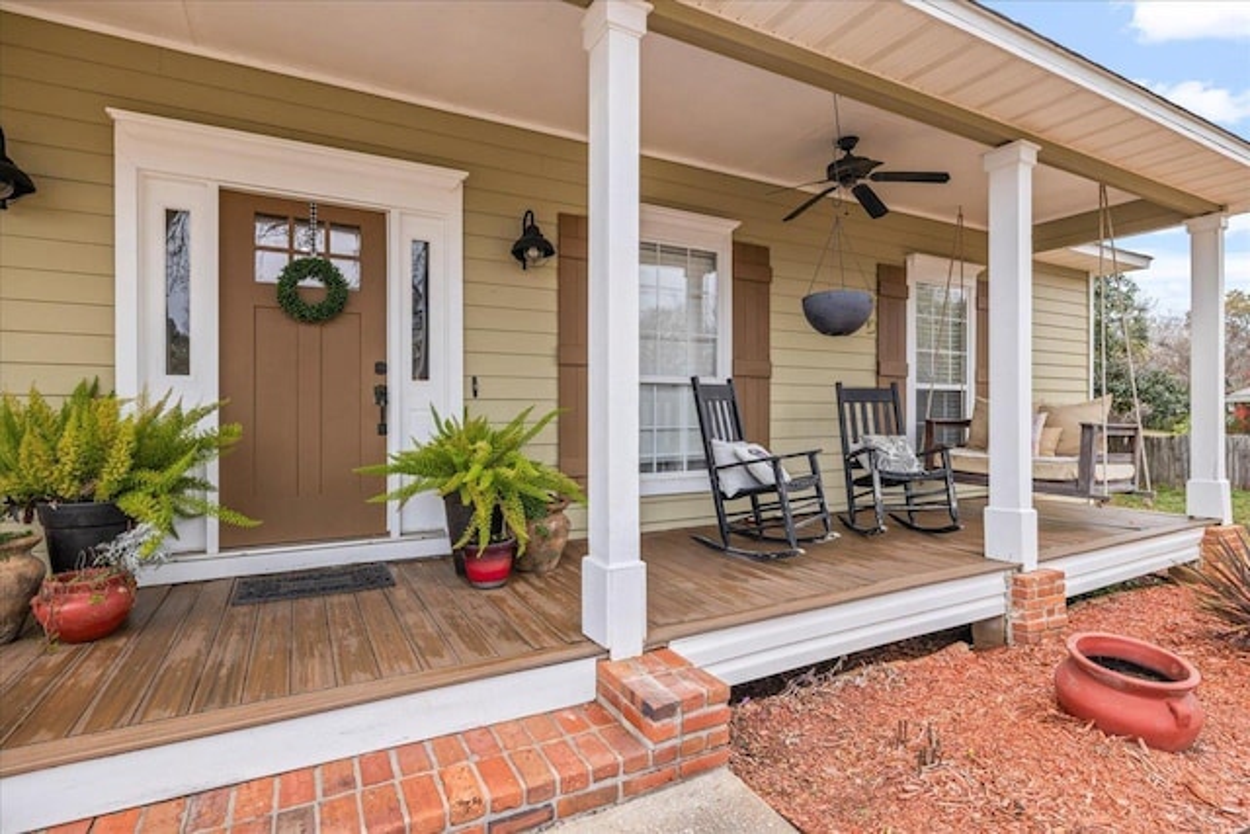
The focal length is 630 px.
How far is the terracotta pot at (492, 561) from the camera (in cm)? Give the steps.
Edges: (463, 563), (514, 563)
True span ≈ 22.5 cm
Span in the image = 514 - 463 = 51 px
Depth = focal length · true span / span in the image = 630 · 22.5 / 51 = 277.9 cm
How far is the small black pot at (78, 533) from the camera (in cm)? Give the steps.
Edges: (39, 523), (132, 523)
True span ≈ 32.2 cm
Span in the image = 132 - 39 = 93 px
Depth = focal length · true span / span in the image = 630 · 32.2 / 93 = 218.1 cm
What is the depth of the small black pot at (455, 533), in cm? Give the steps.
Edges: (453, 493), (463, 577)
True span ≈ 38.8 cm
Span in the image = √((463 - 453)² + (577 - 493)²) = 85 px
Depth = focal length · true span / span in the image = 630 · 38.8 / 85 = 287.6 cm
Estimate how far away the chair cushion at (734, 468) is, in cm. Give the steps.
Edges: (716, 439), (730, 498)
True span ≈ 33.6 cm
Span in the image = √((730 - 716)² + (498 - 439)²) = 61 px
Depth = focal length · true span / span in the image = 630 · 33.6 / 61 = 347.0 cm
